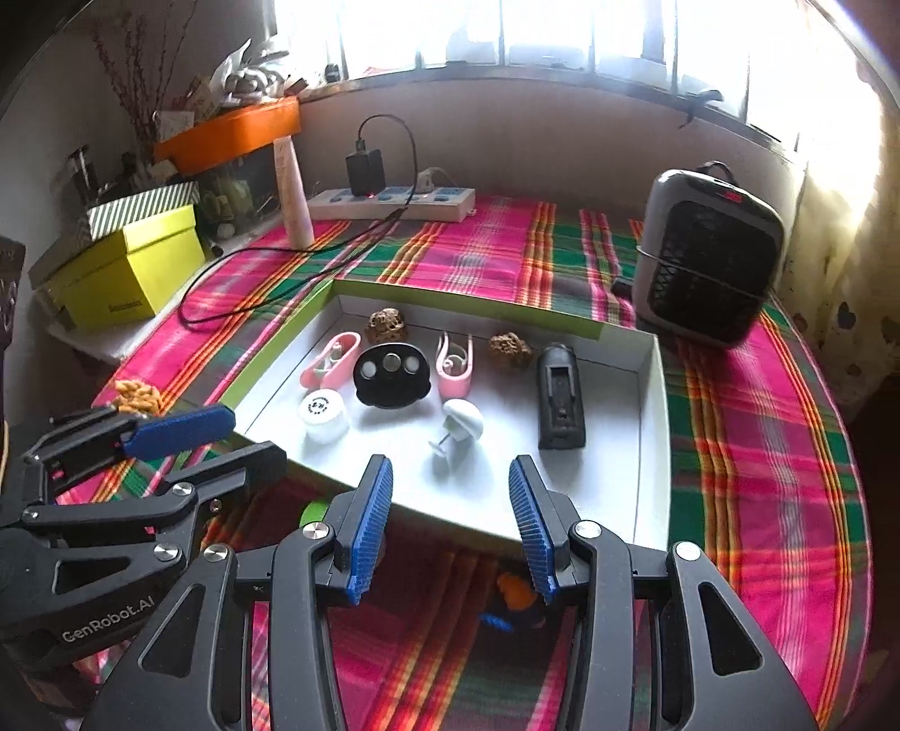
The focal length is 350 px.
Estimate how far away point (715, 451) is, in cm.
16.9
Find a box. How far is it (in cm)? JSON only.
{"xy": [183, 194], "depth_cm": 34.3}
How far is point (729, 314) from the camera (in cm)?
19.6
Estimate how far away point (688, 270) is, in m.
0.198
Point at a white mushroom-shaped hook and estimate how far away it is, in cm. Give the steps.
Location: (464, 422)
Edge pixels: (443, 424), (479, 438)
Size in pixels = √((479 - 443)² + (438 - 424)²) = 39 px
Actual size ≈ 2.0 cm
Depth = focal length · actual size / size in pixels = 350 · 2.0 / 39 = 17.9 cm
